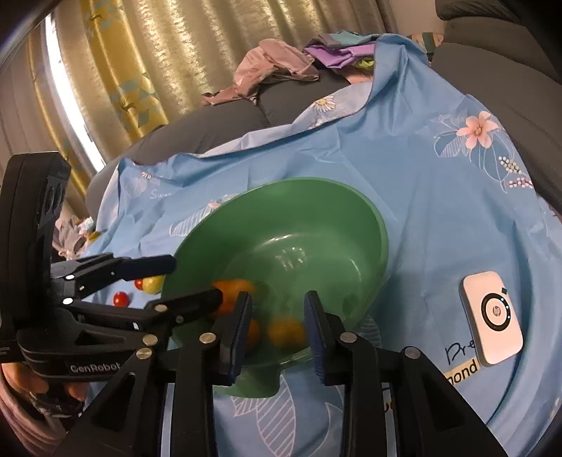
**Question:** Please tell me the depth of the point at 331,236 as seen from the camera. Round it. Spell it out.
**Answer:** twenty-four centimetres

**Question:** Need the farther of the bowl at pixel 316,218 and the point at 138,213 from the camera.
**Answer:** the point at 138,213

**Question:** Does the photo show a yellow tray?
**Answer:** no

**Question:** From this vantage point, how far off is the point at 273,389? Round it. Spell it out.
**Answer:** ten centimetres

**Question:** blurred yellow fruit visible?
**Answer:** yes

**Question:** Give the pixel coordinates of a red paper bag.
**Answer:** no red paper bag in this image

